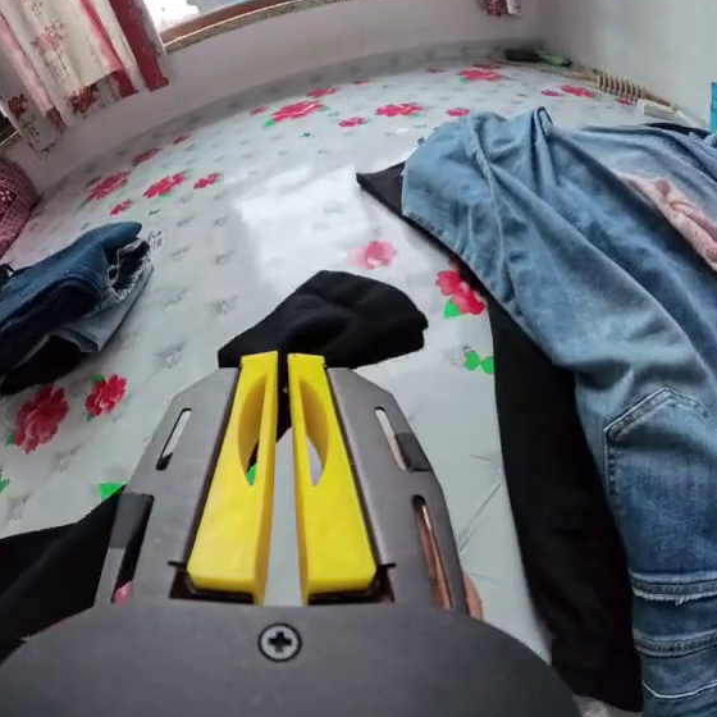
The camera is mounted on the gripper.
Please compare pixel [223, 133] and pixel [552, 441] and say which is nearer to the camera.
pixel [552, 441]
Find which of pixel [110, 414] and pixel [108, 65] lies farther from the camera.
pixel [108, 65]
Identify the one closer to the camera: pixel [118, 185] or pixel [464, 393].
pixel [464, 393]
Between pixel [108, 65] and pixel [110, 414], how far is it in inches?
64
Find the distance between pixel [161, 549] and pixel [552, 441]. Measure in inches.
17
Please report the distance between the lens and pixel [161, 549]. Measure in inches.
2
